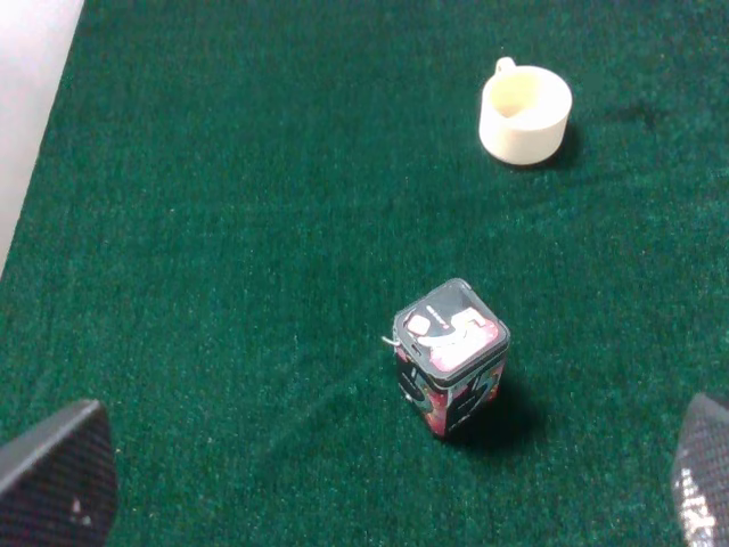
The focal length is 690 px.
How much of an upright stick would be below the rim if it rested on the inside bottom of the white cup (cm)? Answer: 3.2
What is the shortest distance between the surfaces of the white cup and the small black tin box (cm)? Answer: 14.6
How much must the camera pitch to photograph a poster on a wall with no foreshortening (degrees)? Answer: 58
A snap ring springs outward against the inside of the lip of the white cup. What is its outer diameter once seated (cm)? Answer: 4.9
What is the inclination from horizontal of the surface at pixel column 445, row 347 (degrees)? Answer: 2
